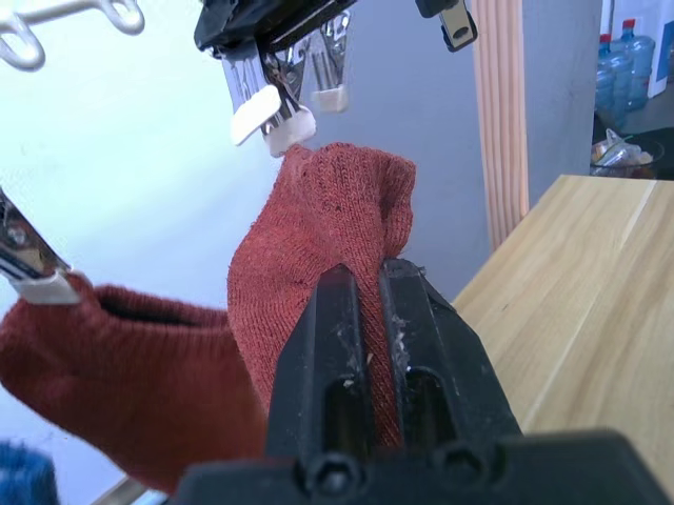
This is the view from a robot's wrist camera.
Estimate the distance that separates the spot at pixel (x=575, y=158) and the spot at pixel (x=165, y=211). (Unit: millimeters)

960 mm.

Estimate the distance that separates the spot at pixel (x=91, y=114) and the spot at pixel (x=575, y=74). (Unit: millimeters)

974 mm.

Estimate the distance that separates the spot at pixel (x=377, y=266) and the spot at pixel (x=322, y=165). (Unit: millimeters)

32 mm.

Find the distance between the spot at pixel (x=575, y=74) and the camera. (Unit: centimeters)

85.2 cm.

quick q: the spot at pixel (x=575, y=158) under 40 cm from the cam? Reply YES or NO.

NO.

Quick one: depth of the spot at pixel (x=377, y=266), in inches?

3.9 in.

